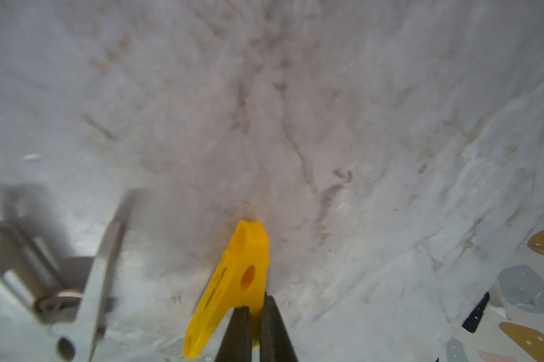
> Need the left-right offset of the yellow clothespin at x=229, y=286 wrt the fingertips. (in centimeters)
1.0 centimeters left.
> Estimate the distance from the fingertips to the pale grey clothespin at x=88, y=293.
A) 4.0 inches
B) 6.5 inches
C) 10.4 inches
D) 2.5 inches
D
